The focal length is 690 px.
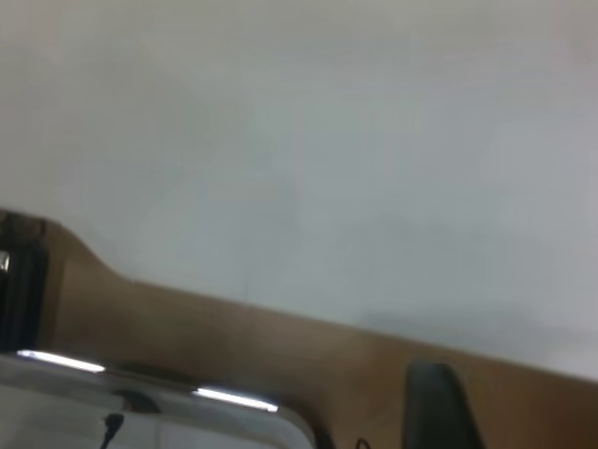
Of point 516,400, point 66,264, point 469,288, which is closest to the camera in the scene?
point 469,288

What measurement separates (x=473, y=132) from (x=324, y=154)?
86 mm

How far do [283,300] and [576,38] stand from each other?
226 mm

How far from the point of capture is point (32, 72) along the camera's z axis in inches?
16.79

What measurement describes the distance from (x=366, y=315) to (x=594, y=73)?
189 millimetres

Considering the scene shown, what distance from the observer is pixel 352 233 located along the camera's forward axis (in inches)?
15.84

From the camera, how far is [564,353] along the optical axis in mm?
388

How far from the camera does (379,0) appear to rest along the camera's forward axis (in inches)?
16.53

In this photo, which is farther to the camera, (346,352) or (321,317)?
(346,352)

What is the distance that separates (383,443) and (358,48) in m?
0.93

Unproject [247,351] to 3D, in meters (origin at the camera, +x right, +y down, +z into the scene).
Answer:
(-0.092, 0.229, 1.236)

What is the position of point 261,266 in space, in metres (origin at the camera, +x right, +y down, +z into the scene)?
(-0.022, 0.024, 0.403)

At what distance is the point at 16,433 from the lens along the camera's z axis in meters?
0.71

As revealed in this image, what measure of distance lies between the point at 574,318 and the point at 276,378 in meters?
0.89

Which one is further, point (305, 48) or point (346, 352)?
point (346, 352)

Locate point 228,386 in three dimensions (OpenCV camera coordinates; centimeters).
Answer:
(-12.7, 29.2, 123.3)

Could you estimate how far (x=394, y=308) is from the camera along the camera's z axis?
0.40 metres

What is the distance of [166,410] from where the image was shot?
2.928 ft

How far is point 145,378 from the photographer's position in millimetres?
982

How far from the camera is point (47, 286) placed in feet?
4.19

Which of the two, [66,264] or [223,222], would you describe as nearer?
[223,222]

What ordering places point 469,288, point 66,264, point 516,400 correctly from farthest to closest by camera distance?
point 66,264 > point 516,400 > point 469,288

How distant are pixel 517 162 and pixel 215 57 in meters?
0.19
